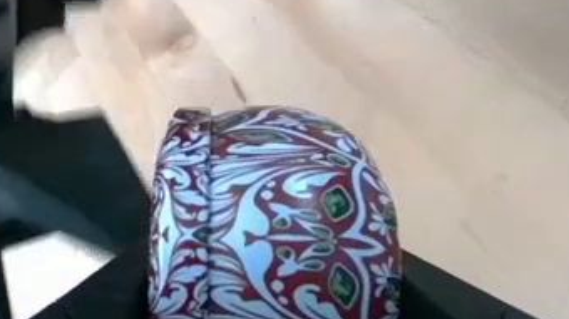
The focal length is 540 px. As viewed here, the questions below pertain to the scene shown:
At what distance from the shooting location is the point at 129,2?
0.444 metres

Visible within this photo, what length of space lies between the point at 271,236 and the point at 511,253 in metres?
0.170

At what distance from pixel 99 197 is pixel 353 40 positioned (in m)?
0.198

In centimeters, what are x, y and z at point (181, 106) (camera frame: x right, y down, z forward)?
(-6.9, -3.6, 35.6)

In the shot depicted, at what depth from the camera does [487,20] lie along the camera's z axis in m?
0.265

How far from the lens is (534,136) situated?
232 millimetres

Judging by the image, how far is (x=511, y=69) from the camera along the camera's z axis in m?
0.249

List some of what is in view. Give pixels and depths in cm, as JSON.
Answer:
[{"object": "pink patterned puck", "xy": [273, 271], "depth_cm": 7.4}]

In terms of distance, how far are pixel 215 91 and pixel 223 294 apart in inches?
11.04

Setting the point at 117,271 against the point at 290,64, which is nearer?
the point at 117,271

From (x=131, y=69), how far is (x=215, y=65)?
0.087 meters

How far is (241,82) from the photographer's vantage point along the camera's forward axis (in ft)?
1.099

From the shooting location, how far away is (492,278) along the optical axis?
218mm

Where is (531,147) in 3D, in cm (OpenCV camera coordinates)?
(9.8, -0.5, 23.1)

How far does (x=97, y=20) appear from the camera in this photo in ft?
1.507

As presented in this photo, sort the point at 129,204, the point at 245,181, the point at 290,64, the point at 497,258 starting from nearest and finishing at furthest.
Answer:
the point at 245,181 → the point at 129,204 → the point at 497,258 → the point at 290,64

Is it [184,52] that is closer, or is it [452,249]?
[452,249]

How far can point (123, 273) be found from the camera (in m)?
0.083
